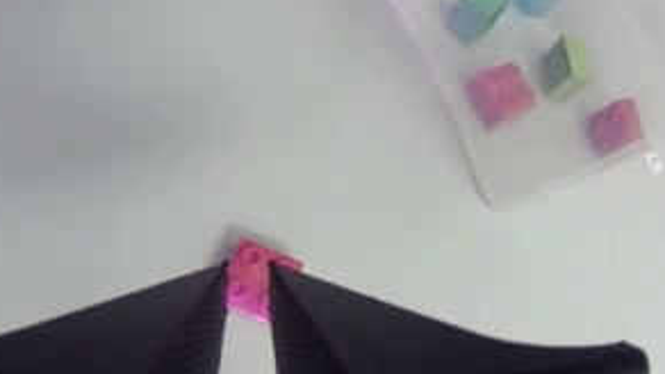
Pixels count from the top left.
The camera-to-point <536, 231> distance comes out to 30 centimeters.
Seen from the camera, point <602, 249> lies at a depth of 31 centimeters.
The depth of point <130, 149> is 26 centimeters.
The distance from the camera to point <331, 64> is 30 centimeters.
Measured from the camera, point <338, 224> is 27 centimeters away.
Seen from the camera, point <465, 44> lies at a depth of 30 centimeters.
